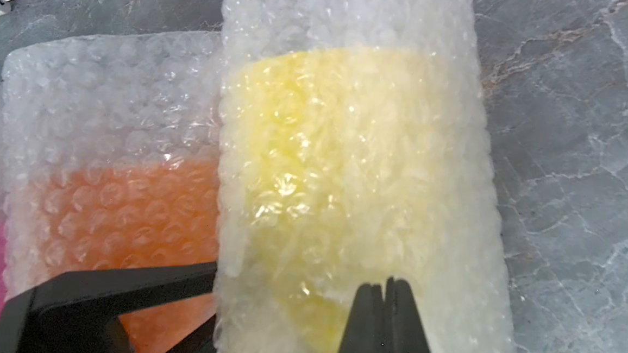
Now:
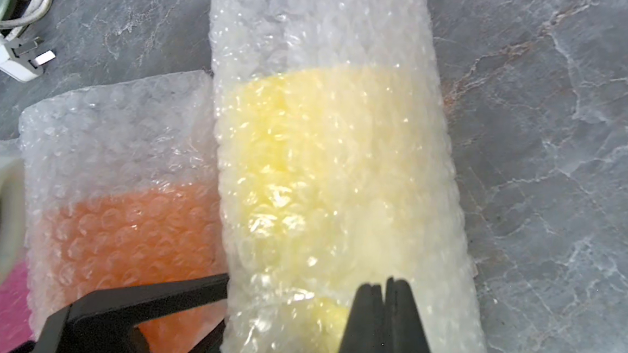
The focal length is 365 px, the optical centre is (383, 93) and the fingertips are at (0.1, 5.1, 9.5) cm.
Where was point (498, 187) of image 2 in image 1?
[535, 180]
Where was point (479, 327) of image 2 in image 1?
[506, 324]
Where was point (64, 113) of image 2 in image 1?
[62, 63]
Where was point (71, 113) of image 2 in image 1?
[71, 64]
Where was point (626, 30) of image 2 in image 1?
out of view
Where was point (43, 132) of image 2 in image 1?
[35, 82]
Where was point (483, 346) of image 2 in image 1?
[513, 346]
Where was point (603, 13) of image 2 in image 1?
out of view
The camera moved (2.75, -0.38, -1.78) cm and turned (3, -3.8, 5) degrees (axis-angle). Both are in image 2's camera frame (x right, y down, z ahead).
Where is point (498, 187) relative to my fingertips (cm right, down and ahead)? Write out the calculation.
Match in image 1: (535, 180)
Lens distortion: small
With the camera's turn undone = (535, 180) rotated by (-3, 3.8, -5) degrees = (575, 188)
Shift in x = 575 - 498 = 77 px
Pixels from centre = 575 - 383 = 192 px
Depth = (focal length * move right - pixels from centre * move ahead) / shift = (365 * 2.75 - 192 * (-1.78)) / 77 = (1003.75 - (-341.76)) / 77 = 1345.51 / 77 = 17.5 cm
Right of the camera: about 5.5 cm
Down from the camera: about 4.2 cm
Offset = (right, down, depth) - fingertips = (5.5, 4.2, 17.5) - (0.1, 5.1, 9.5) = (5.4, -0.9, 8.0) cm
If I closed now, would that point be between the fingertips? no
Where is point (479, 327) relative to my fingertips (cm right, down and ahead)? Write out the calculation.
Match in image 1: (506, 324)
Lens distortion: small
With the camera's turn undone = (506, 324) rotated by (-3, 3.8, -5) degrees = (561, 345)
Shift in x = 561 - 479 = 82 px
Pixels from centre = 561 - 383 = 178 px
Depth = (focal length * move right - pixels from centre * move ahead) / shift = (365 * 2.75 - 178 * (-1.78)) / 82 = (1003.75 - (-316.84)) / 82 = 1320.59 / 82 = 16.1 cm
Right of the camera: about 4.2 cm
Down from the camera: about 9.6 cm
Offset = (right, down, depth) - fingertips = (4.2, 9.6, 16.1) - (0.1, 5.1, 9.5) = (4.1, 4.5, 6.6) cm
If I closed now, would that point be between the fingertips? no
